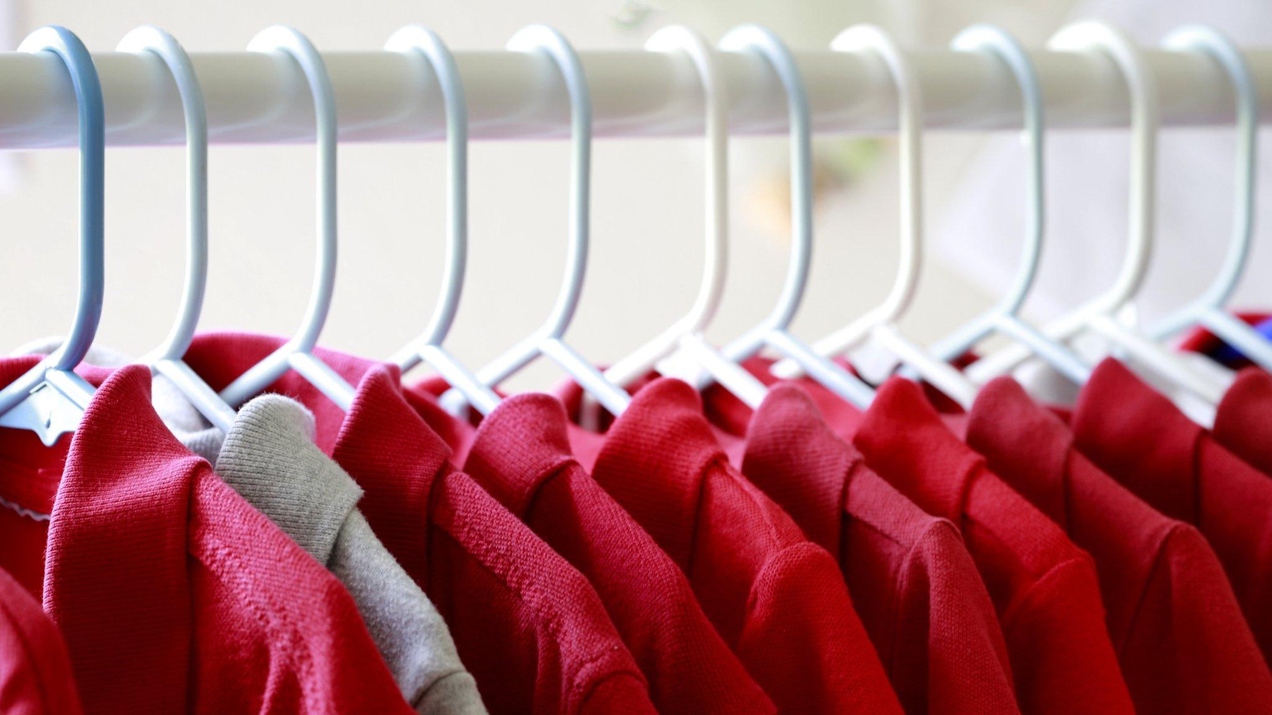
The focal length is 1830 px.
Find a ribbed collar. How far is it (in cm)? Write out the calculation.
Location: (123, 545)
Endpoints: (121, 369), (123, 700)
Span in the image = √((123 - 121)² + (700 - 369)²) = 331 px
Physical span ≈ 8.0 cm
Depth = focal length × physical span / span in the image = 1830 × 8.0 / 331 = 44.2 cm
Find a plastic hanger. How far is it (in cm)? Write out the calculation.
Location: (192, 228)
Endpoints: (173, 37), (215, 426)
Span in the image = √((215 - 173)² + (426 - 37)²) = 391 px
Physical span ≈ 11.1 cm
Depth = focal length × physical span / span in the image = 1830 × 11.1 / 391 = 52.0 cm
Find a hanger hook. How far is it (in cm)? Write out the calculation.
Location: (575, 239)
Endpoints: (556, 362), (567, 41)
Span in the image = √((567 - 556)² + (362 - 41)²) = 321 px
Physical span ≈ 10.3 cm
Depth = focal length × physical span / span in the image = 1830 × 10.3 / 321 = 58.7 cm
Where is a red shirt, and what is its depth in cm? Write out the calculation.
Location: (461, 545)
Endpoints: (235, 335), (632, 712)
Span in the image = √((632 - 235)² + (712 - 335)²) = 547 px
Physical span ≈ 14.4 cm
Depth = focal length × physical span / span in the image = 1830 × 14.4 / 547 = 48.2 cm
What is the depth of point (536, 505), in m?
0.51
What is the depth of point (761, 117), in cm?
60.4
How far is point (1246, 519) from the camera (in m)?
0.57
